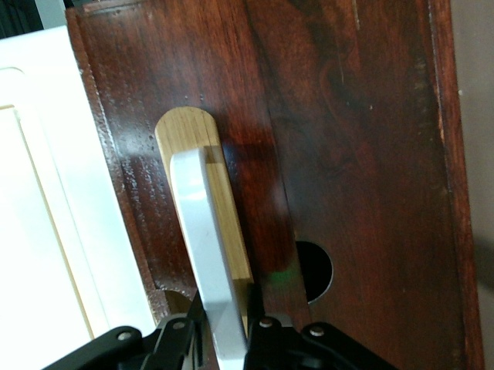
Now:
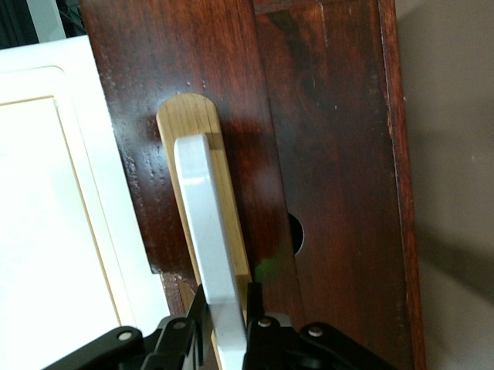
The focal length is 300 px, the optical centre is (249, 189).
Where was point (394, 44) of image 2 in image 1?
[446, 21]
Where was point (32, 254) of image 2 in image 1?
out of view
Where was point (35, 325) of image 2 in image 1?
out of view
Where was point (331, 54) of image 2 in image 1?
[364, 39]
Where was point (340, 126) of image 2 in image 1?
[377, 130]
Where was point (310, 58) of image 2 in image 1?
[337, 45]
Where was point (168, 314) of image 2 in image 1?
hidden
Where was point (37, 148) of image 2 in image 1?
out of view
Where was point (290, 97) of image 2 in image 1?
[312, 96]
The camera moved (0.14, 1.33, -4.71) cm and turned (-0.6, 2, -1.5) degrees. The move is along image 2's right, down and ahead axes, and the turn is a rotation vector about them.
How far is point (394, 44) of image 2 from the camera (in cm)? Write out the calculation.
Same point in image 1: (446, 21)
Lens distortion: small
With the camera's turn undone = (446, 21) rotated by (0.6, -2, 1.5) degrees = (437, 26)
Disparity in x = 437 - 394 = 43 px
Pixels from centre = 437 - 249 = 188 px
Depth = (focal length * move right - pixels from centre * move ahead) / disparity = (300 * 0.14 - 188 * (-4.71)) / 43 = (42 - (-885.48)) / 43 = 927.48 / 43 = 21.6 cm
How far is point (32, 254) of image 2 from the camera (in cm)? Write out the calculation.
Same point in image 1: out of view, so can't triangulate
Estimated depth: about 22.7 cm
